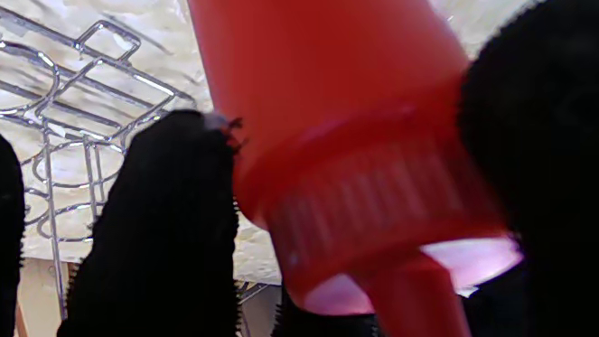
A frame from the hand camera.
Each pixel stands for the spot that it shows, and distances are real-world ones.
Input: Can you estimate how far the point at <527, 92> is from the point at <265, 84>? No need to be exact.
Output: Best guess: 0.04 m.
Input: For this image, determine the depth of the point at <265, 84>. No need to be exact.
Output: Looks like 0.09 m.
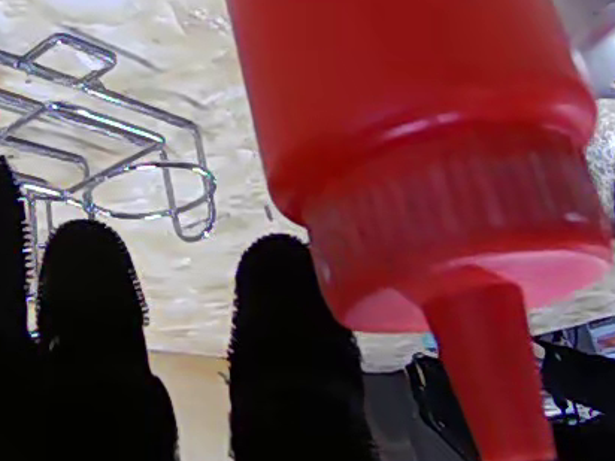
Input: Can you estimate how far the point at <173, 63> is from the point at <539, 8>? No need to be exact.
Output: Best guess: 0.20 m.
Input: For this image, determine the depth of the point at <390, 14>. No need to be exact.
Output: Looks like 0.11 m.
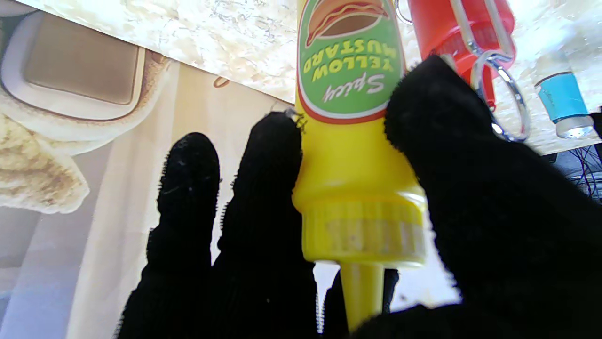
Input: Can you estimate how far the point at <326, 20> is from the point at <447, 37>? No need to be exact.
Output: Best guess: 0.08 m.
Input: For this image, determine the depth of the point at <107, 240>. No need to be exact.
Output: Looks like 0.21 m.
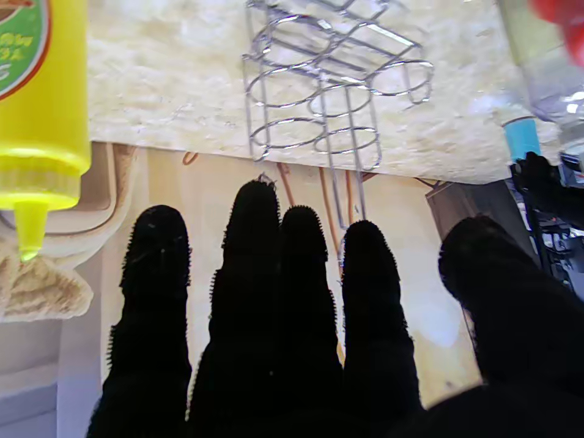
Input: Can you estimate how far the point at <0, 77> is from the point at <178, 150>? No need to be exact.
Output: Best guess: 0.32 m.
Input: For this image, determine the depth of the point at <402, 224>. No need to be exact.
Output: Looks like 0.71 m.
